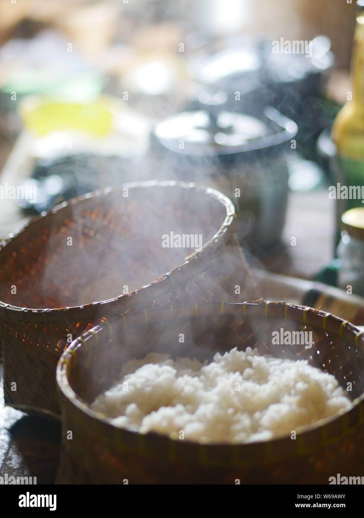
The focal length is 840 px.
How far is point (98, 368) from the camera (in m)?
0.86
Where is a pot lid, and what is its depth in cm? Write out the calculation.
Pixel: (210, 128)
Opposite edges: (154, 131), (266, 125)
Apparent size = √((266 − 154)² + (131 − 125)²) = 112 px
Actual size ≈ 18.0 cm
Distance = focal length × actual size ÷ apparent size = 840 × 18.0 ÷ 112 = 135.0 cm
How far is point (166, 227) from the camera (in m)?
1.12
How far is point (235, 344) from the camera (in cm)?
90.2
